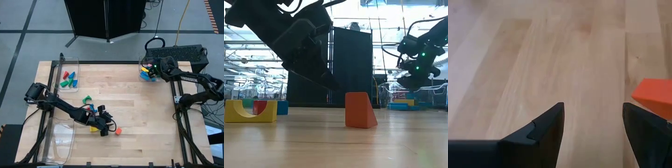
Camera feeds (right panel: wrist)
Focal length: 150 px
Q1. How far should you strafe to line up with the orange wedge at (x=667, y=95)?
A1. Best guess: 2.7in right.

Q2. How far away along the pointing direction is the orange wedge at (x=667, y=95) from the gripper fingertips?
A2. Approximately 1.0in.

